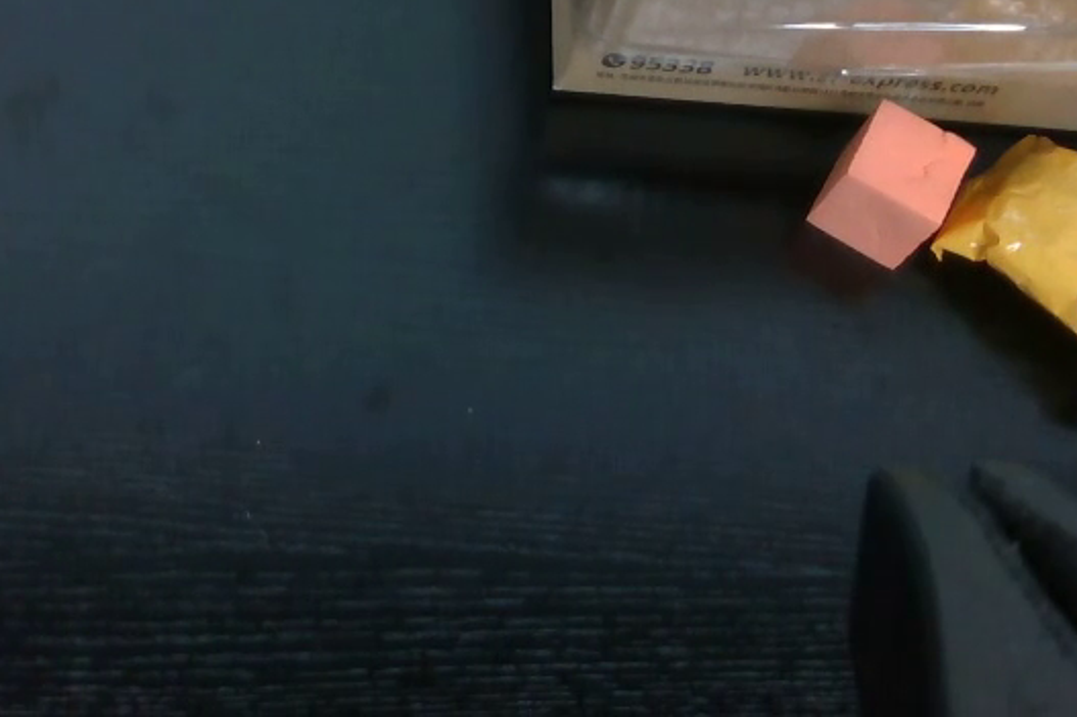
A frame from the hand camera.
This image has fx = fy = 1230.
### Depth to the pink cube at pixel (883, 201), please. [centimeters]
42.7 cm or so.

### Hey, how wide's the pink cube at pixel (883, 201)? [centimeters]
roughly 4.0 cm

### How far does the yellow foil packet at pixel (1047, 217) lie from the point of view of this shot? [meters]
The depth is 0.439 m.

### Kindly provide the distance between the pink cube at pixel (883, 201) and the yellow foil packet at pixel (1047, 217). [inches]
Estimated: 2.5 in.

